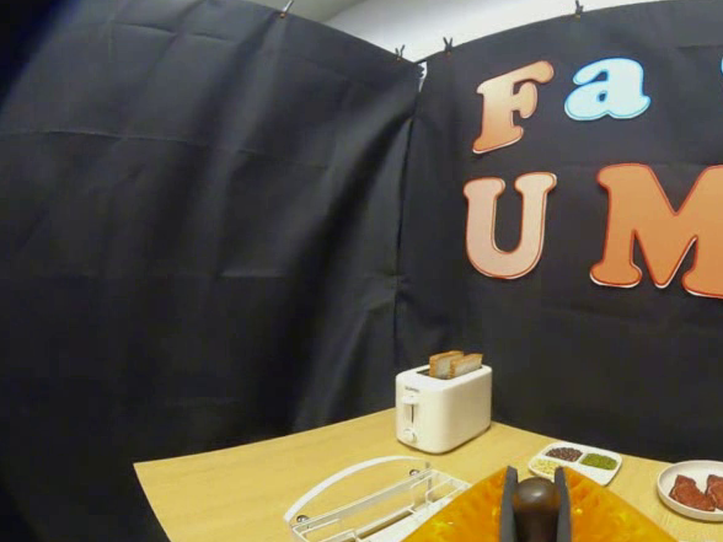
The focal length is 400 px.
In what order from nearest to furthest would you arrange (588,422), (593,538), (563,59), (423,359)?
1. (593,538)
2. (588,422)
3. (563,59)
4. (423,359)

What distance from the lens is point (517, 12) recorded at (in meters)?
1.08

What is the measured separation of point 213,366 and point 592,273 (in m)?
0.91

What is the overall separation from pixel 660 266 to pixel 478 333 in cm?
47.6

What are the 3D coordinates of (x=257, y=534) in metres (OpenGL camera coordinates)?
(-0.185, -0.364, -0.411)

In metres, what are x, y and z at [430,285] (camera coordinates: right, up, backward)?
(0.190, -0.046, -1.095)

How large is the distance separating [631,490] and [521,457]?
21.4cm

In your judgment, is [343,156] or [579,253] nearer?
[579,253]

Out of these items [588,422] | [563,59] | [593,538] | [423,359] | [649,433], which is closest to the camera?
[593,538]

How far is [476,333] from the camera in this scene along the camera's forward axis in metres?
0.95

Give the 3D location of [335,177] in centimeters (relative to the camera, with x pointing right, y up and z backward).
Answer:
(-8.9, 29.1, -110.4)

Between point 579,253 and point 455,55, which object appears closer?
point 579,253

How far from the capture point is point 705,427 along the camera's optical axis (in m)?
0.47

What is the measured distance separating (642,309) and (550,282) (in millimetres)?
218

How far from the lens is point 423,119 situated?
4.036ft

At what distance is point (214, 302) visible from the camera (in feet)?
3.11

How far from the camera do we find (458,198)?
3.451 ft

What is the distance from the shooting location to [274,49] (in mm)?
961

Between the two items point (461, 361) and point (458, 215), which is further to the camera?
point (458, 215)

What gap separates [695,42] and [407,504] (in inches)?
46.15

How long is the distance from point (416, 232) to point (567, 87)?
621mm

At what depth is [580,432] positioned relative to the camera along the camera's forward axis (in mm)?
684

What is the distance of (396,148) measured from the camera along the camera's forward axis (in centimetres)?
121.5
